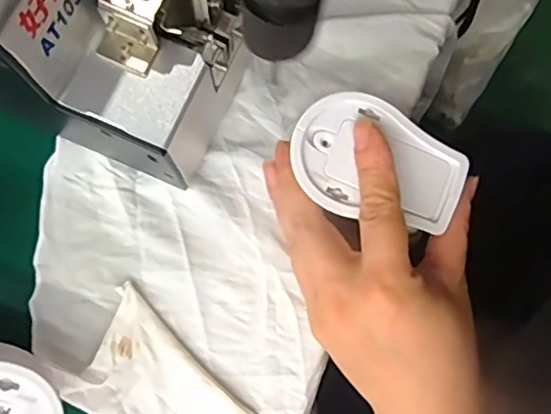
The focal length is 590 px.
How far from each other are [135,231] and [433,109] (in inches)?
33.05

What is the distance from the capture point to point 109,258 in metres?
0.33

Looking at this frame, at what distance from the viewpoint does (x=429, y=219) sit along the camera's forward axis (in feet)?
0.97

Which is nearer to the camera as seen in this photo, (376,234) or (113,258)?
(376,234)

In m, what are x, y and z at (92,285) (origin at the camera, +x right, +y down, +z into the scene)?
(-0.103, 0.044, 0.330)

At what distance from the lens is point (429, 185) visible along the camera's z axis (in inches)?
11.83

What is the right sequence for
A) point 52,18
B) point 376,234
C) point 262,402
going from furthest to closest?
point 262,402, point 376,234, point 52,18

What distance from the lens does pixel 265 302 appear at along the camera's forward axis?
0.33 m

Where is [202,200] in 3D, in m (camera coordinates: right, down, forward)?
(-0.042, -0.004, 0.339)

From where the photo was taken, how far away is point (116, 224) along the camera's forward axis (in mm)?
339

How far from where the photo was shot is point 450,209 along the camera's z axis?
300mm

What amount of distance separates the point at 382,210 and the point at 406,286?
37 millimetres

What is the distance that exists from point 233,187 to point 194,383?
0.11 m

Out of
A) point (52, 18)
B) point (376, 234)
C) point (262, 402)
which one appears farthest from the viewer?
point (262, 402)

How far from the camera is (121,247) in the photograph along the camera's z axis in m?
0.34

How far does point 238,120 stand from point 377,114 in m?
0.09

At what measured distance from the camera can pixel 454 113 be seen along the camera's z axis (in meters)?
1.06

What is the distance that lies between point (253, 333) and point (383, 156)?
0.12m

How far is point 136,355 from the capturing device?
31.9 centimetres

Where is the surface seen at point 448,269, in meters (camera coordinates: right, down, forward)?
(0.087, 0.031, 0.294)

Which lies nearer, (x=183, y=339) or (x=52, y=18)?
(x=52, y=18)
